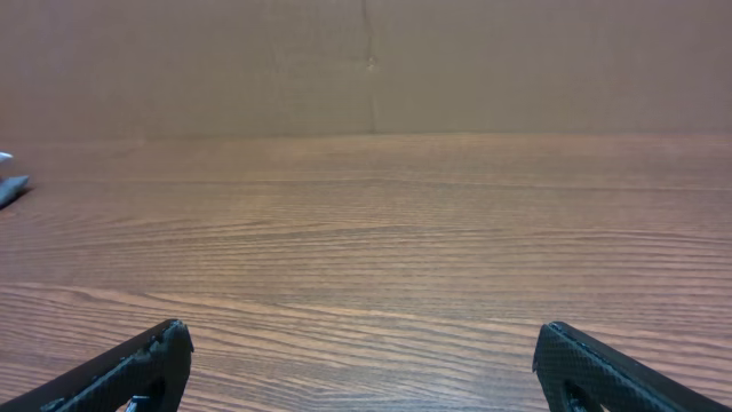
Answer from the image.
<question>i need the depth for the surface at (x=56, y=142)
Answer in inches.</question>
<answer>29.2 inches.</answer>
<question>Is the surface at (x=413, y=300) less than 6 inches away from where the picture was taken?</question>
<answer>Nope</answer>
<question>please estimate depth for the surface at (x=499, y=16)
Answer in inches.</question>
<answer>The surface at (x=499, y=16) sits about 19.7 inches away.</answer>
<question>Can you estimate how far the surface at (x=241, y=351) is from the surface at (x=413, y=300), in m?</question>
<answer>About 0.146 metres apart.</answer>
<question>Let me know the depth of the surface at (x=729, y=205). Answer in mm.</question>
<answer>Close to 390 millimetres.</answer>
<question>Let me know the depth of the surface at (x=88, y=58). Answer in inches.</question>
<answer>Approximately 24.8 inches.</answer>
